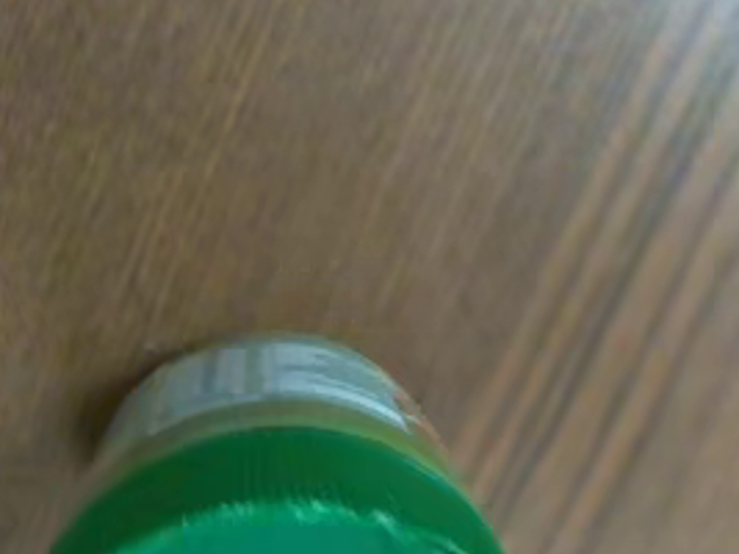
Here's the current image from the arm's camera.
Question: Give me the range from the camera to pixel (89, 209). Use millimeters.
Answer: 167 millimeters

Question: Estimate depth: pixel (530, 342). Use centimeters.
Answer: 18.2 centimeters

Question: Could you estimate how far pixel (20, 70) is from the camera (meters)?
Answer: 0.162 meters

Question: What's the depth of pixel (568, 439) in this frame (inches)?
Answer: 7.4 inches

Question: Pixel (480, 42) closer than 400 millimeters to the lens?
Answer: Yes

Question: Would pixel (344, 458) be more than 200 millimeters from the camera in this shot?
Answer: No

